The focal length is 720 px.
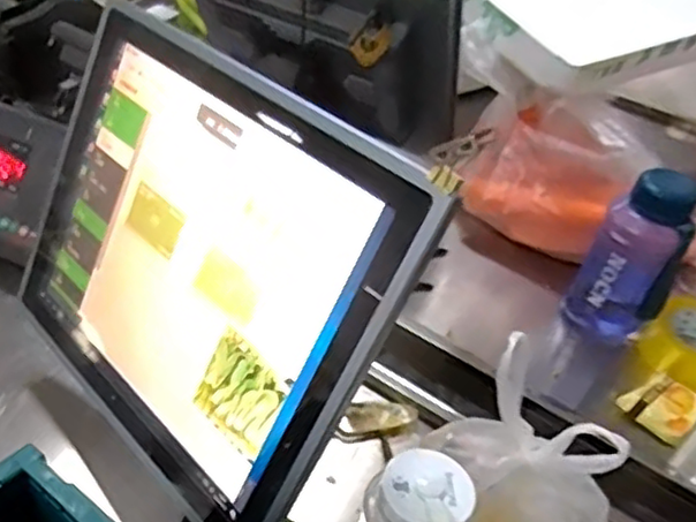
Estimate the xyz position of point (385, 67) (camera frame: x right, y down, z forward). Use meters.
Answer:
(0.039, -0.227, 0.894)

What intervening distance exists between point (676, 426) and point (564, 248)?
0.818 ft

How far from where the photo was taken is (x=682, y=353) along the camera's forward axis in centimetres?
90.5

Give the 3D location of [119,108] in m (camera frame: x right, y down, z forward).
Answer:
(-0.207, -0.136, 0.638)

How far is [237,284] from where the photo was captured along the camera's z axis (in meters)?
0.547

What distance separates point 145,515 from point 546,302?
0.583 metres

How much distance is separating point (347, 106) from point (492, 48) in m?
0.212

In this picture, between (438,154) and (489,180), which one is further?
(489,180)

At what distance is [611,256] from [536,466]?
37.8cm

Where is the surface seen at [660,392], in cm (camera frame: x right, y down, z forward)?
(34.1, 14.9, 85.5)

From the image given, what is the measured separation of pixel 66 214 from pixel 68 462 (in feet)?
0.886

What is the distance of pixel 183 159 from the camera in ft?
1.923

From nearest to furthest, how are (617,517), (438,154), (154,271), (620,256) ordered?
(438,154)
(154,271)
(617,517)
(620,256)

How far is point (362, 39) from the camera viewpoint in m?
0.849

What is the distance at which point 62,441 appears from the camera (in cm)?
73.4

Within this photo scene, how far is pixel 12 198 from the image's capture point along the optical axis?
2.790 feet

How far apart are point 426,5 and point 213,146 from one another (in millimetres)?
377

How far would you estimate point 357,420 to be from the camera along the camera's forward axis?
776 millimetres

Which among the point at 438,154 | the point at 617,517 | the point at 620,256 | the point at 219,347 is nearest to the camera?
the point at 438,154

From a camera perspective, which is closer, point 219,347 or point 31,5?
point 219,347

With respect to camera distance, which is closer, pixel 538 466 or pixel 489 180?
pixel 538 466

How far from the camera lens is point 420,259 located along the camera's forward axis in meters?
0.453

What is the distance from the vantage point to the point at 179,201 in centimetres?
58.8
